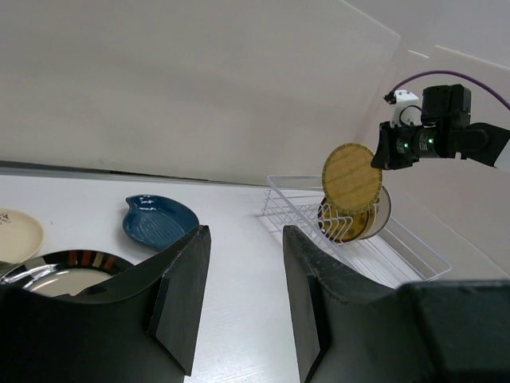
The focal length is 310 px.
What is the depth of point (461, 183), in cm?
83.8
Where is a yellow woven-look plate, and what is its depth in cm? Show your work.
Pixel: (351, 183)
Edges: (337, 148), (366, 210)
Size in the image = √((366 − 337)² + (210 − 148)²) = 68 px
Physical size ≈ 17.1 cm
Depth = focal length × physical size ÷ size in the image = 310 × 17.1 ÷ 68 = 78.0 cm
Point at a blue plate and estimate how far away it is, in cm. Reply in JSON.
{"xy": [156, 219], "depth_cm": 65.7}
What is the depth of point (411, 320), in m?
0.035
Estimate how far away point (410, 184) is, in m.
0.962
